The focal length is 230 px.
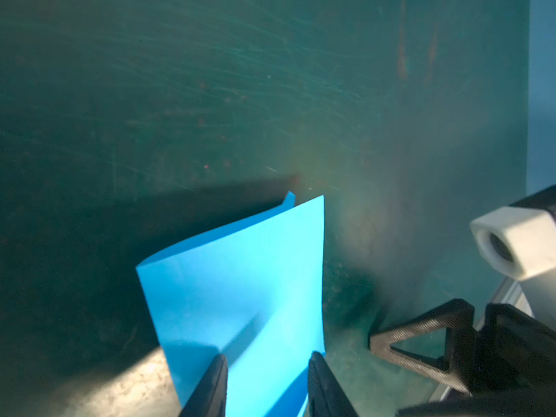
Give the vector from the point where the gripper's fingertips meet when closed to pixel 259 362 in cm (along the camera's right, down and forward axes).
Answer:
(-0.5, 2.2, 2.9)

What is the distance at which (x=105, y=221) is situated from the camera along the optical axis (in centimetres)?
8.7

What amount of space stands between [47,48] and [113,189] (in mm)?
46

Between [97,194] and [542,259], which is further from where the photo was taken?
[542,259]

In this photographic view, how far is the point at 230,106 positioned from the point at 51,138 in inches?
2.73

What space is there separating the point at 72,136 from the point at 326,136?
0.126 meters

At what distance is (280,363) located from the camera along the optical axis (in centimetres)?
13.2

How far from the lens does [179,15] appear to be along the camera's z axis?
0.099 meters

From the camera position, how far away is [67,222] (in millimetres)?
81

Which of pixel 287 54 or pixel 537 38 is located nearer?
pixel 287 54

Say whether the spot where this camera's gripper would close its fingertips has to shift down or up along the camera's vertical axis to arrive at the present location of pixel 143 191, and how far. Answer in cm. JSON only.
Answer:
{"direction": "up", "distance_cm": 6.1}

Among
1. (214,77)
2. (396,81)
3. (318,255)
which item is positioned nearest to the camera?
(214,77)

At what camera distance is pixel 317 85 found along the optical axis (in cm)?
14.3

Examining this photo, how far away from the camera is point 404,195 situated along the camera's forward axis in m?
0.205

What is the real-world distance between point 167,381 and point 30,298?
0.065 metres

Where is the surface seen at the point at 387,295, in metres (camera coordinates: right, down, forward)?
(0.094, 0.070, 0.202)

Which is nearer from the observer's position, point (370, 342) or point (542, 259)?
point (542, 259)

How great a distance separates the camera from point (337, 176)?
157 millimetres

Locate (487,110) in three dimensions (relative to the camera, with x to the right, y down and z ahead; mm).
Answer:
(244, -107, 290)

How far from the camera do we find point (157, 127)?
0.315 ft

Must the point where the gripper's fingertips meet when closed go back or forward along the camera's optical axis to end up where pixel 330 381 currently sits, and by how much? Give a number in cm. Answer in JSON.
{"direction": "back", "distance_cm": 1.8}

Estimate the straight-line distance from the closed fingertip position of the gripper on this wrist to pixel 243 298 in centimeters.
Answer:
2.7

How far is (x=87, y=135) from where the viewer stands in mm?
83

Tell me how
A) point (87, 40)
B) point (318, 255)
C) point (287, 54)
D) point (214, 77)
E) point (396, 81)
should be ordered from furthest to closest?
point (396, 81) → point (318, 255) → point (287, 54) → point (214, 77) → point (87, 40)

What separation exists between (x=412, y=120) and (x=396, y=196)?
0.200ft

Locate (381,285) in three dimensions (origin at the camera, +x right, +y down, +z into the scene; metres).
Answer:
(0.085, 0.060, 0.195)

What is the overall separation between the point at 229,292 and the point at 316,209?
69mm
